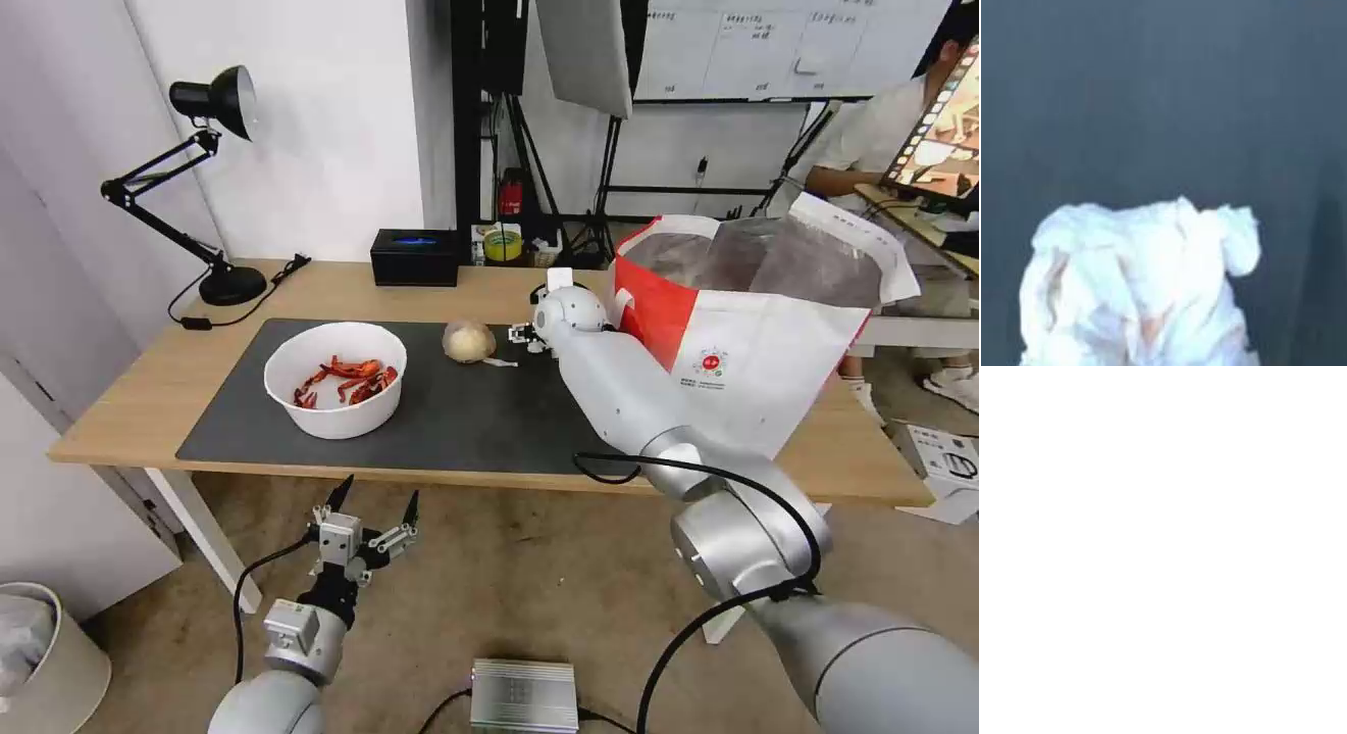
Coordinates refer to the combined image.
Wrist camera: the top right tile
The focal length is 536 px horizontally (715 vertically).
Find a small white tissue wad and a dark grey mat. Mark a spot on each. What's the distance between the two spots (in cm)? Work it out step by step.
Small white tissue wad: at (1133, 332), depth ≈ 9.8 cm
Dark grey mat: at (1133, 47), depth ≈ 14.4 cm
Offset across the image ≈ 4.6 cm
Depth offset = 14.4 - 9.8 = 4.6 cm
Total distance = √(offset across the image² + depth offset²) = √(4.6² + 4.6²) = 6.5 cm
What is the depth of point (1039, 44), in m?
0.143
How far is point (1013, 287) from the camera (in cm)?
12.2
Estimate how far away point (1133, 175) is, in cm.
13.3
